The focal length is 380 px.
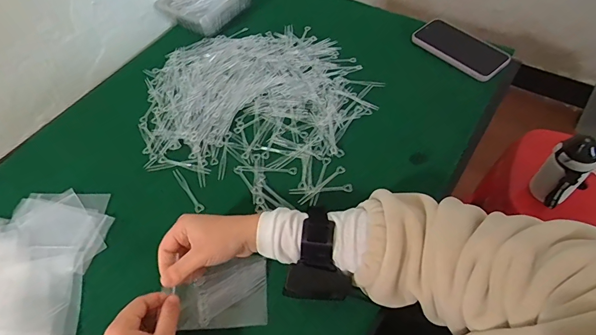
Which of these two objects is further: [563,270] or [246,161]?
[246,161]

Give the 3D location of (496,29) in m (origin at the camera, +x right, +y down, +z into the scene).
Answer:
(0.820, -0.574, 1.580)

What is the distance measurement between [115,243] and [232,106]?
26.6 cm

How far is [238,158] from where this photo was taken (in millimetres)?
575

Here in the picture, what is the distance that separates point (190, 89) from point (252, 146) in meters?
0.163

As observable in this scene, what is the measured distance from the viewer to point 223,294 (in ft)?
1.482

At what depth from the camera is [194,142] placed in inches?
23.31

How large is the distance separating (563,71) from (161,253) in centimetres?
156.5

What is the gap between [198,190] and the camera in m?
0.550

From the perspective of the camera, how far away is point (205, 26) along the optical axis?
0.714 meters

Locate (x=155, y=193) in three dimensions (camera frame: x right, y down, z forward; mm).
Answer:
(-202, 37, 550)

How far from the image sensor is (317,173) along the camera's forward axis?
21.54 inches

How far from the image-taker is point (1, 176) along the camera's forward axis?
589 millimetres

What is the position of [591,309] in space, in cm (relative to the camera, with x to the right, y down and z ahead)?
(17.7, 8.6, 22.9)

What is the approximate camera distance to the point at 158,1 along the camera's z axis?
733 mm

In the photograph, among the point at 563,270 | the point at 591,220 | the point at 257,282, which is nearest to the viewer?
the point at 563,270

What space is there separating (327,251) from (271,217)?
0.073m

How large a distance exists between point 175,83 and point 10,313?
15.76 inches

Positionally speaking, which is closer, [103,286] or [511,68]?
[103,286]

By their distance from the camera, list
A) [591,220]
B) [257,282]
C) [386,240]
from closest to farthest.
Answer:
[386,240]
[257,282]
[591,220]

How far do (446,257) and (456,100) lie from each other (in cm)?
34.2

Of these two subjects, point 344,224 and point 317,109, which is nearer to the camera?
point 344,224

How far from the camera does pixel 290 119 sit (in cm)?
60.2
